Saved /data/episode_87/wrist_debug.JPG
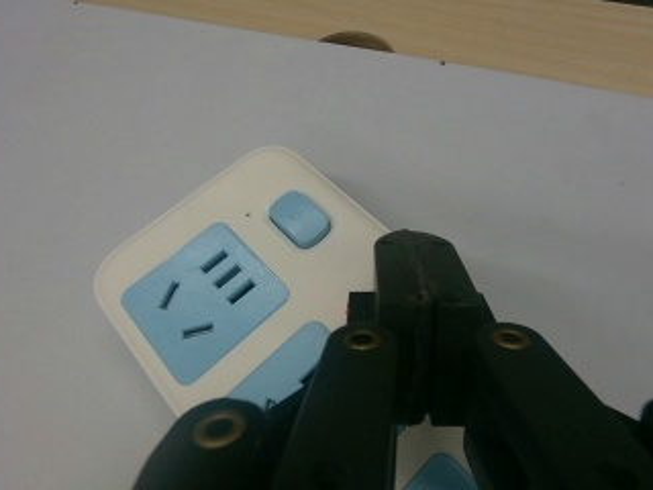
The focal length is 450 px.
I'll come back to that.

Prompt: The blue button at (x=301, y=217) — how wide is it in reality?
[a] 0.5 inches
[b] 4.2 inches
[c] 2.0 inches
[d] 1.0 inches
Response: [a] 0.5 inches

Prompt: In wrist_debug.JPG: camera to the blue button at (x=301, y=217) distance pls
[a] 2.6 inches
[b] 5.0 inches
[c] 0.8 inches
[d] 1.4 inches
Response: [b] 5.0 inches

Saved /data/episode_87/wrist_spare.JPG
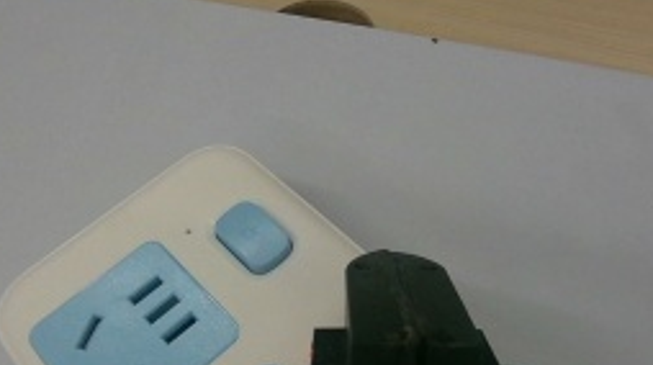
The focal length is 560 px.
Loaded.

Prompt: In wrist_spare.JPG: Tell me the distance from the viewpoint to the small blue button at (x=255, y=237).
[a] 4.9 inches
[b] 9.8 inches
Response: [a] 4.9 inches

